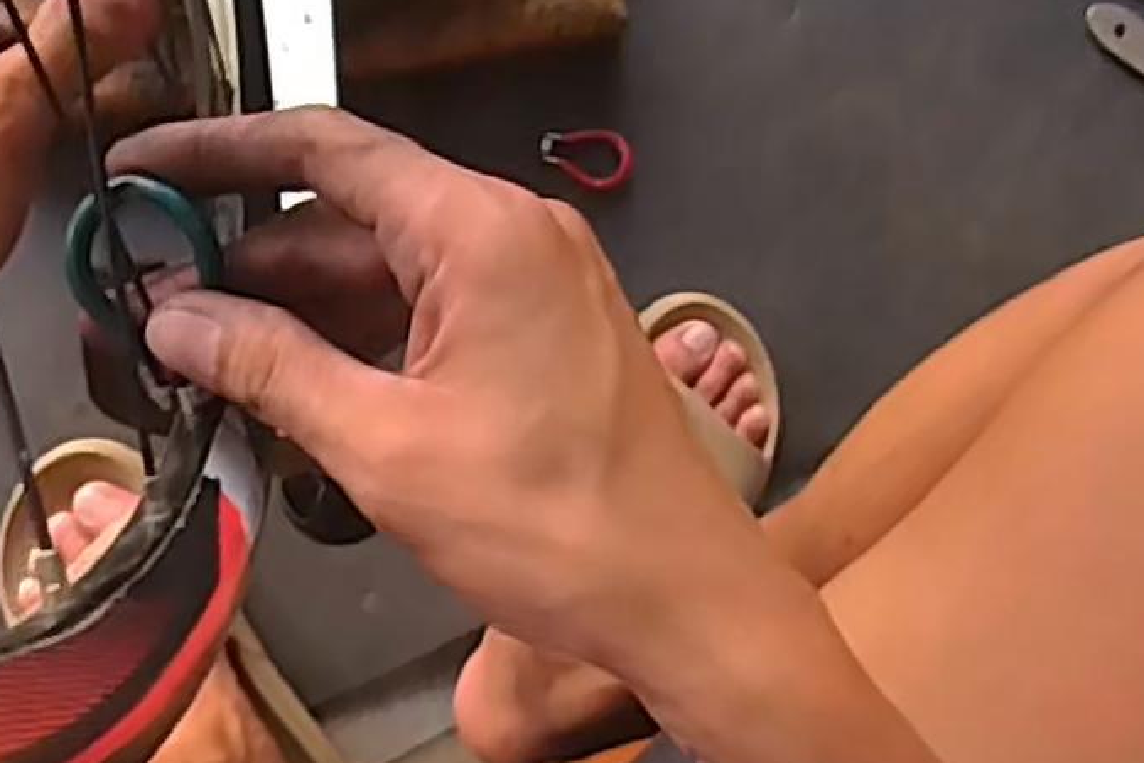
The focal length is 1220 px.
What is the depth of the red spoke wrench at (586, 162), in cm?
72.4
